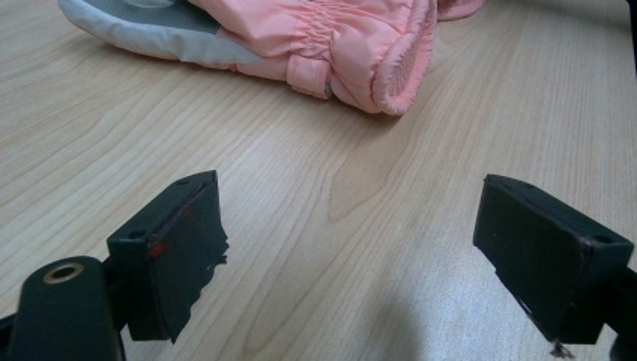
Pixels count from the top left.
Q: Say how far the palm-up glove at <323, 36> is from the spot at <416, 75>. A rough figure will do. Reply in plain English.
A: 0.06 meters
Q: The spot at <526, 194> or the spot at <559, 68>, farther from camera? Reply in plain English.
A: The spot at <559, 68>.
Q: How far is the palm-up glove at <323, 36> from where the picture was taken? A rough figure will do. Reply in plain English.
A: The camera is 0.16 meters from the palm-up glove at <323, 36>.
